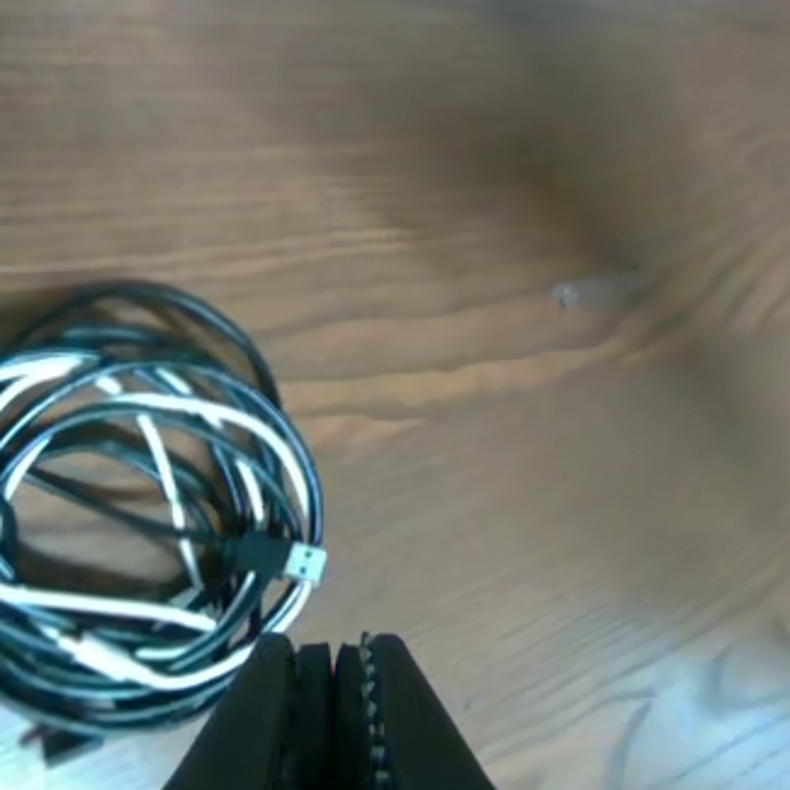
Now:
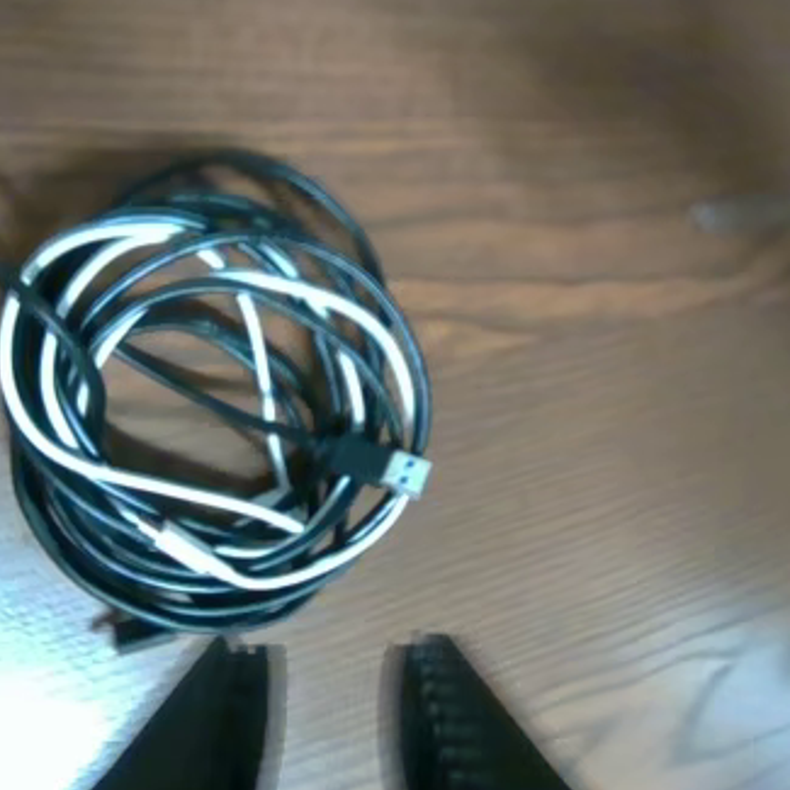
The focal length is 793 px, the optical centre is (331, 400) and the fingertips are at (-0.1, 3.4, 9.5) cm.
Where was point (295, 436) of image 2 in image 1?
[203, 538]
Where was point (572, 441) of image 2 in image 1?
[468, 511]
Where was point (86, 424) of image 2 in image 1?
[1, 551]
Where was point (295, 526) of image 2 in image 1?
[208, 623]
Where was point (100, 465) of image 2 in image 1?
[17, 588]
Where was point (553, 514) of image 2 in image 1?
[458, 581]
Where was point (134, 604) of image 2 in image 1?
[60, 716]
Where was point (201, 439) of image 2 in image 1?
[115, 550]
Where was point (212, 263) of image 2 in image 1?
[110, 390]
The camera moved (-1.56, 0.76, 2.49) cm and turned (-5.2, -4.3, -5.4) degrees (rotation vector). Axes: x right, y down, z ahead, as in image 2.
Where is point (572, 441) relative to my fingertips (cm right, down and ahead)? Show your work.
Match in image 1: (468, 511)
Lens distortion: small
Without the rotation = (468, 511) rotated by (5.2, 4.3, 5.4) degrees = (521, 455)
Disparity in x = 521 - 572 = -51 px
Pixels from centre = 521 - 331 = 190 px
Depth = (focal length * move right - pixels from centre * move ahead) / disparity = (793 * (-1.56) - 190 * 2.49) / (-51) = (-1237.08 - 473.1) / (-51) = -1710.18 / (-51) = 33.5 cm
Right of the camera = (x - centre x) * depth / focal length = (572 - 331) * 33.5 / 793 = 10.2 cm
Down from the camera = (y - centre y) * depth / focal length = (441 - 400) * 33.5 / 793 = 1.7 cm
Offset = (right, down, depth) - fingertips = (10.2, 1.7, 33.5) - (-0.1, 3.4, 9.5) = (10.3, -1.7, 24.0) cm
Would the fingertips close on that exact spot? no
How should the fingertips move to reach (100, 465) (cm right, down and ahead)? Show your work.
Match in image 1: (17, 588)
Lens distortion: small, but the point shifts too little to triangulate reliably
Depth by eye: about 22.1 cm
Right of the camera = (x - centre x) * depth / focal length = (100 - 331) * 22.1 / 793 = -6.4 cm
Down from the camera = (y - centre y) * depth / focal length = (465 - 400) * 22.1 / 793 = 1.8 cm
Offset = (right, down, depth) - fingertips = (-6.4, 1.8, 22.1) - (-0.1, 3.4, 9.5) = (-6.3, -1.6, 12.6) cm
Would the fingertips close on that exact spot? no
